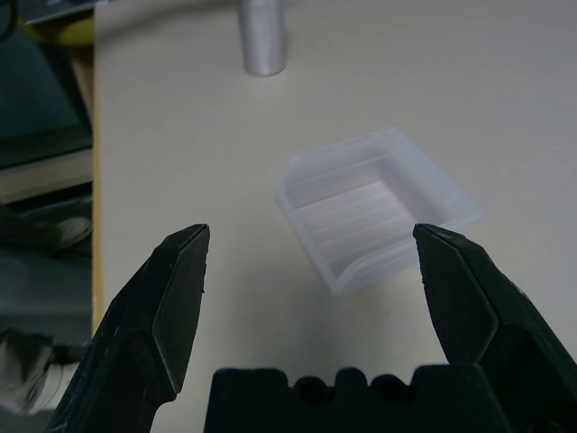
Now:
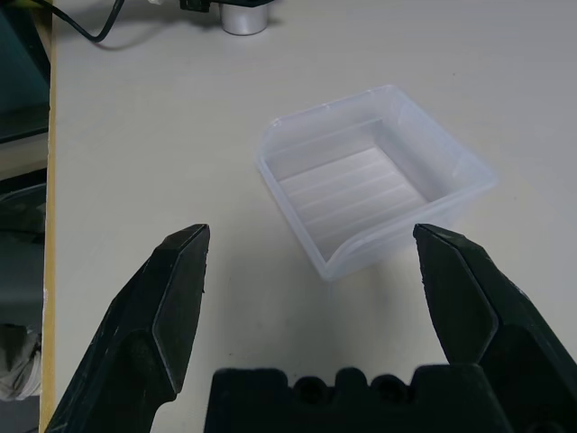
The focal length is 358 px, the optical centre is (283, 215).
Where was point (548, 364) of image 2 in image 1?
on the gripper
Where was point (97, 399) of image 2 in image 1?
on the gripper
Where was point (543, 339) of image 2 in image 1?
on the gripper
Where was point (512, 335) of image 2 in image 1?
on the gripper
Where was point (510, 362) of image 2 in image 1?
on the gripper
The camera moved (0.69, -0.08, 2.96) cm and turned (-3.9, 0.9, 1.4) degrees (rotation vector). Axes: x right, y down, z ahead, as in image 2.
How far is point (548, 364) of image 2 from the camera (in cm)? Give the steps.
In image 1: it moves with the camera, so can't triangulate
Depth by eye ~ 6.7 cm
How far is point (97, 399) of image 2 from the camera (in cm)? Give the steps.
In image 1: it moves with the camera, so can't triangulate
Depth by eye ~ 6.3 cm
